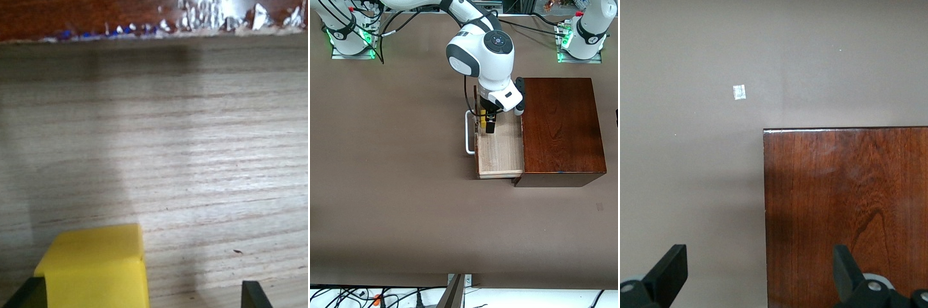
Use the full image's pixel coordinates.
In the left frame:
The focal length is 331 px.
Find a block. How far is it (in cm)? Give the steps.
Position in the image: (97, 295)
Endpoints: (47, 301), (148, 287)
Span in the image = √((148 − 47)² + (301 − 287)²) = 102 px
Real span ≈ 4.5 cm
Distance from the camera = focal length × real span / span in the image = 331 × 4.5 / 102 = 14.6 cm
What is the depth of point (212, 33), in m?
0.10
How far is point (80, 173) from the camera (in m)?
0.19
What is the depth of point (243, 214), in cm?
20.6
